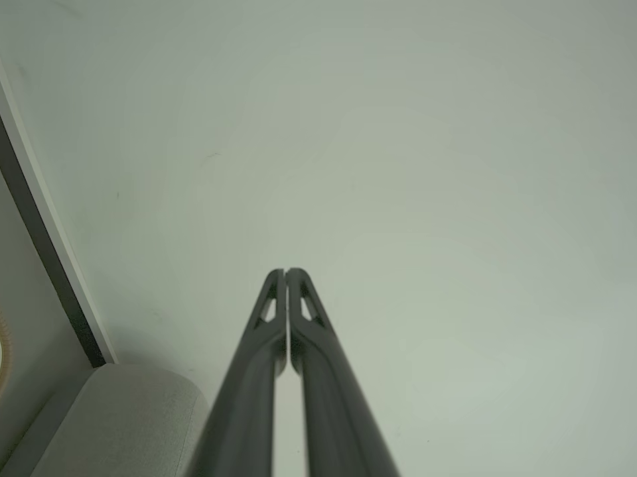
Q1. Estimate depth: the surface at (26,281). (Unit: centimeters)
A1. 54.7 centimeters.

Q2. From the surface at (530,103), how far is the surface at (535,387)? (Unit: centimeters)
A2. 73.0 centimeters.

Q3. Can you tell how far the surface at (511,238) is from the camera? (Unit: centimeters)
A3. 64.2 centimeters.

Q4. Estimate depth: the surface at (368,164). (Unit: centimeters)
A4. 55.2 centimeters.

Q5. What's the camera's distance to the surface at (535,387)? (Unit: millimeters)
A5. 875 millimeters.

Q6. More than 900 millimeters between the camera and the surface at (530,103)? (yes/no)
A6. No.

